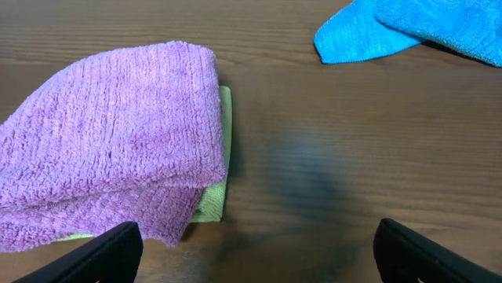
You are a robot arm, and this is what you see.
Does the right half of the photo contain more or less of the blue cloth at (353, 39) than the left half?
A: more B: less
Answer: A
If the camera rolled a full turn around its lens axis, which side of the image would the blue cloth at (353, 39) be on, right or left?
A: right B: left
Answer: A
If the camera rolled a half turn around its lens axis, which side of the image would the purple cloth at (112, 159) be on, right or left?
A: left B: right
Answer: B
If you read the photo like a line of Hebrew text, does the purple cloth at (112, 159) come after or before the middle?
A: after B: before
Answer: A
